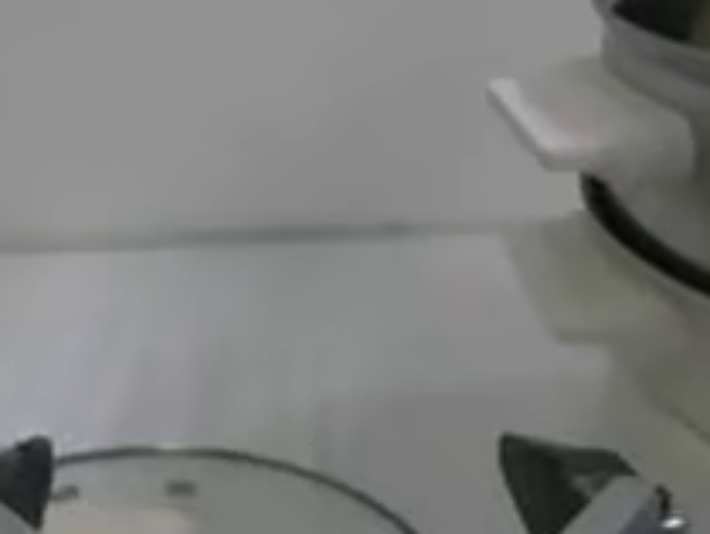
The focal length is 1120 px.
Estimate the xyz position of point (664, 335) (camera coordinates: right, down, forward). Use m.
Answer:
(0.096, 0.021, 0.367)

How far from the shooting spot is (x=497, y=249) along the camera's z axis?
734 mm

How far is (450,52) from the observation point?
2.378ft

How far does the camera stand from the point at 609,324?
37.1 centimetres

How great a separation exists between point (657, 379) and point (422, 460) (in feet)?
0.551

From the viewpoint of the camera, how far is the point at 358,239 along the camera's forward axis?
0.759 meters

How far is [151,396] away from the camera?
0.590 metres

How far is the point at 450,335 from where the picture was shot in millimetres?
640

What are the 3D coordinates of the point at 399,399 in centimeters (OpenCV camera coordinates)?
(2.0, 6.7, 58.2)

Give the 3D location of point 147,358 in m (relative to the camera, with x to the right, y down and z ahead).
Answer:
(-0.118, 0.051, 0.624)

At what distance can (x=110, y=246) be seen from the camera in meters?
0.766

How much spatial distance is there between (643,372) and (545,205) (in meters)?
0.382

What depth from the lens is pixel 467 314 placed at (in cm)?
66.0

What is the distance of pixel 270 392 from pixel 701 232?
29.5 cm

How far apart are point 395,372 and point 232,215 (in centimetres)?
21.1

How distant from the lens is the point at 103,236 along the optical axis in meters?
0.767
